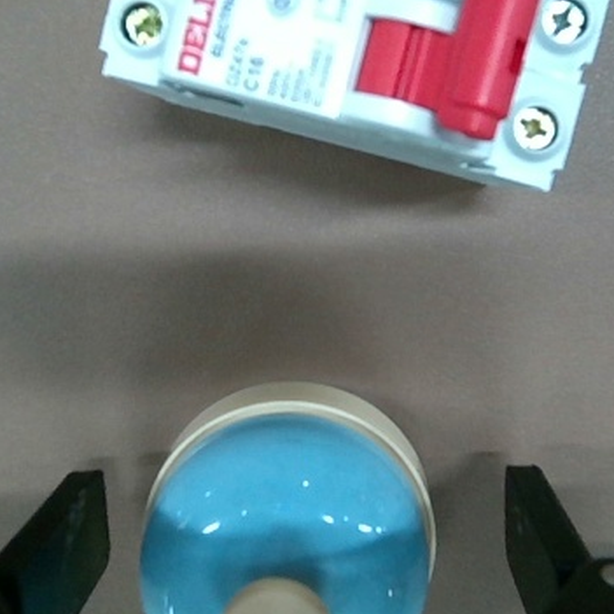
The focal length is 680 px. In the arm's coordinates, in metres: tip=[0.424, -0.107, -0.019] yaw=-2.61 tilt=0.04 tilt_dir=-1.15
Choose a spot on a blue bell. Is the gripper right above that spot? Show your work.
Blue bell: at (289, 522)
Going straight down, the gripper lands at: (305, 481)
Gap right in the image ≈ -0.001 m
Gap up in the image ≈ 0.011 m (measured in the arm's xy plane; from this camera angle, the point appears below the landing spot)
Image right, in the arm's axes = (cos(yaw), sin(yaw)) = (cos(-2.61), sin(-2.61)) = (-0.862, -0.507)
Image up, in the arm's axes = (-sin(yaw), cos(yaw)) = (0.507, -0.862)
Move = gap right × image right + gap up × image up = -0.001 × (-0.862, -0.507) + 0.011 × (0.507, -0.862) = (0.006, -0.009) m
Target = tip + move = (0.424, -0.107) + (0.006, -0.009) = (0.430, -0.116) m
Distance to move = √(0.006² + (-0.009)²) = 0.011 m
Lined up (within 0.02 m)? 0.011 < 0.02, so yes
